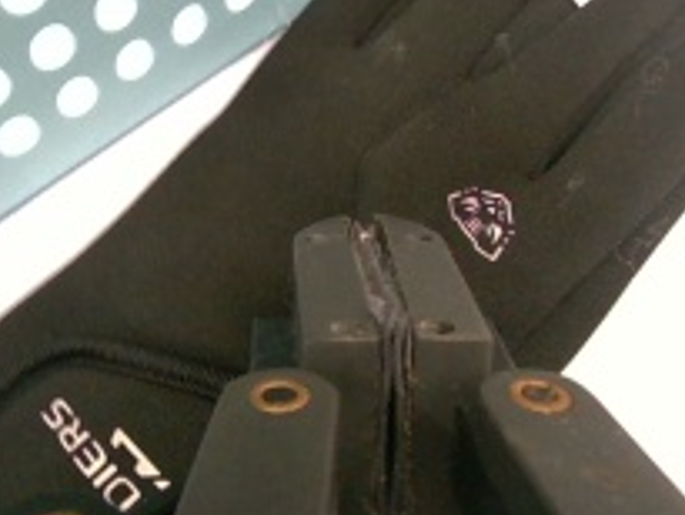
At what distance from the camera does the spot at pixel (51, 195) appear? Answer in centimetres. 16.7 centimetres
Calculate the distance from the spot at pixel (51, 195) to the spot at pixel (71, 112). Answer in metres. 0.023 metres
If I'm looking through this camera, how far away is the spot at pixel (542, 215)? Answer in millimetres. 136 millimetres
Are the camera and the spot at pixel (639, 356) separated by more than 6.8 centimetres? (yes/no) yes
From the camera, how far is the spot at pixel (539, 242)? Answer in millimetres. 132 millimetres
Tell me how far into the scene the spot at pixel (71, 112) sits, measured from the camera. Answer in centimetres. 15.5 centimetres
